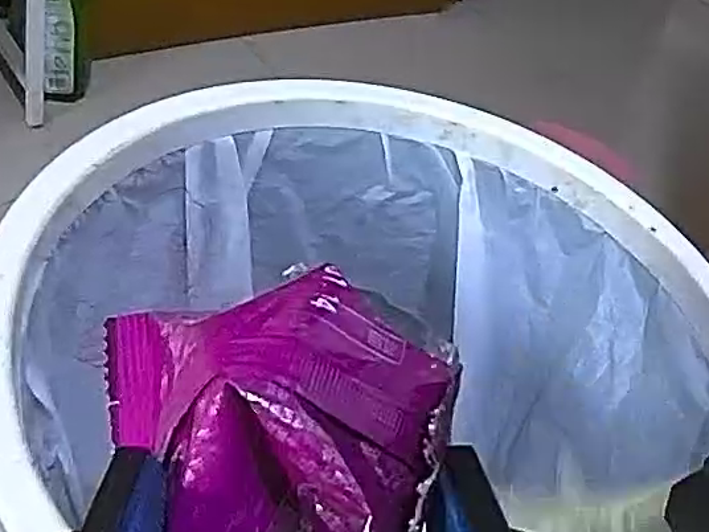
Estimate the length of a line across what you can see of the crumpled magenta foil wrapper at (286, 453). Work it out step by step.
Real span ≈ 4.5 cm
Endpoints: (117, 446), (439, 461)
Span in pixels = √((439 - 117)² + (461 - 446)²) = 322 px
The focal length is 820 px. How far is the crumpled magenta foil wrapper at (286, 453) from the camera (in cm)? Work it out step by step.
Depth = focal length · real span / span in pixels = 820 · 4.5 / 322 = 11.5 cm
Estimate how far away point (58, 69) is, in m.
1.077
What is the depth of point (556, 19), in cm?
178.1
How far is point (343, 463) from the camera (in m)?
0.106
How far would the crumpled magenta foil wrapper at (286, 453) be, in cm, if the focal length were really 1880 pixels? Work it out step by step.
Depth = focal length · real span / span in pixels = 1880 · 4.5 / 322 = 26.3 cm
